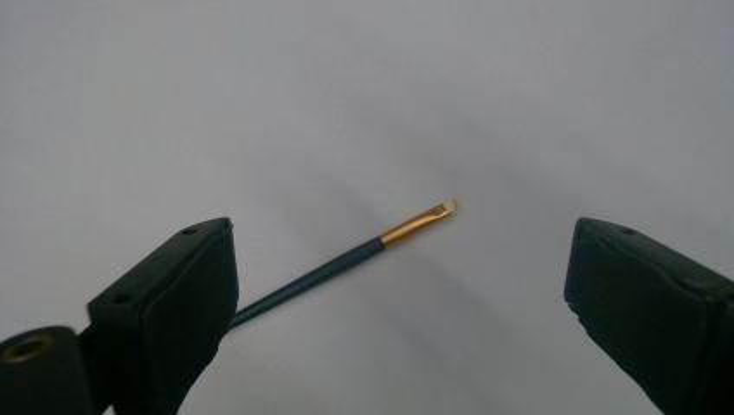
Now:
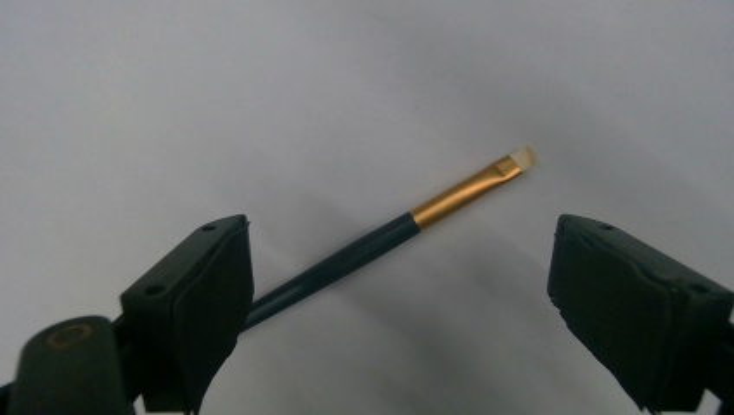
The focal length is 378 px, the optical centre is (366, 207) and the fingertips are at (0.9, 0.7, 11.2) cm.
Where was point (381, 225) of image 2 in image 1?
[358, 245]
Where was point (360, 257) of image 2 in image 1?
[343, 265]
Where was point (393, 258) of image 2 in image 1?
[367, 268]
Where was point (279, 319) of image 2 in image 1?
[268, 317]
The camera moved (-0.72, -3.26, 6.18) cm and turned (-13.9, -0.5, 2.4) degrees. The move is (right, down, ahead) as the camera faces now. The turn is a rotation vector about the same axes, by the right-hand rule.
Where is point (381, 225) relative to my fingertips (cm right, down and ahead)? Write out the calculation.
In image 1: (358, 245)
Lens distortion: small
With the camera's turn undone = (358, 245) rotated by (13.9, 0.5, -2.4) degrees = (361, 153)
Parallax in y = 153 - 225 = -72 px
Pixels from centre = 153 - 207 = -54 px
Depth = (focal length · move down - pixels from centre · move ahead) / parallax = (378 · (-3.26) - (-54) · 6.18) / (-72) = (-1232.28 - (-333.72)) / (-72) = -898.56 / (-72) = 12.5 cm
Right of the camera = (x - centre x) · depth / focal length = (381 - 366) · 12.5 / 378 = 0.5 cm
Down from the camera = (y - centre y) · depth / focal length = (225 - 207) · 12.5 / 378 = 0.6 cm
From the fingertips = (right, down, depth) - fingertips = (0.5, 0.6, 12.5) - (0.9, 0.7, 11.2) = (-0.4, -0.1, 1.3) cm
Between the fingers? maybe
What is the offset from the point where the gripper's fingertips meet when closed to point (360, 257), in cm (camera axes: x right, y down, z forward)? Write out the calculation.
In image 1: (343, 265)
Lens distortion: small
With the camera's turn undone = (343, 265) rotated by (13.9, 0.5, -2.4) degrees = (347, 174)
Parallax in y = 174 - 257 = -83 px
Pixels from centre = 174 - 207 = -33 px
Depth = (focal length · move down - pixels from centre · move ahead) / parallax = (378 · (-3.26) - (-33) · 6.18) / (-83) = (-1232.28 - (-203.94)) / (-83) = -1028.34 / (-83) = 12.4 cm
Right of the camera = (x - centre x) · depth / focal length = (360 - 366) · 12.4 / 378 = -0.2 cm
Down from the camera = (y - centre y) · depth / focal length = (257 - 207) · 12.4 / 378 = 1.6 cm
From the fingertips = (right, down, depth) - fingertips = (-0.2, 1.6, 12.4) - (0.9, 0.7, 11.2) = (-1.1, 0.9, 1.2) cm
Between the fingers? maybe
